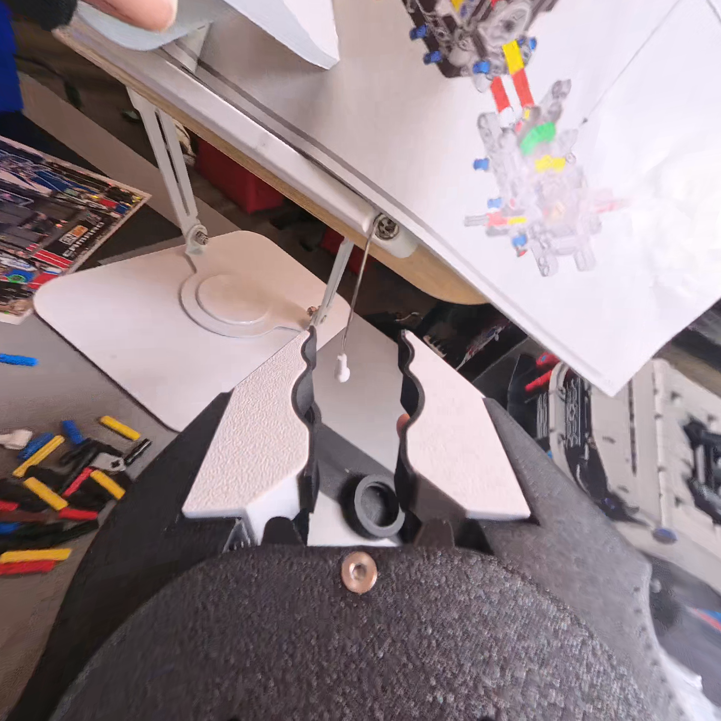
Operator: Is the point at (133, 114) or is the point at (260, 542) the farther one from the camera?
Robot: The point at (133, 114) is the farther one.
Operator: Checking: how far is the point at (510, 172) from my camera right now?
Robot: 0.122m or so.
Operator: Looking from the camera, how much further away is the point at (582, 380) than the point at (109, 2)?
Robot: It's 0.141m farther away.
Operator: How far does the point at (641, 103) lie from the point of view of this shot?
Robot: About 0.116m from the camera.
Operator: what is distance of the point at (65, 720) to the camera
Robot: Maybe 0.037m.
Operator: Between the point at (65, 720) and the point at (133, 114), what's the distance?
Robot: 2.544m or so.
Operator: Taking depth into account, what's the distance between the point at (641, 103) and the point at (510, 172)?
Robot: Just about 0.053m.
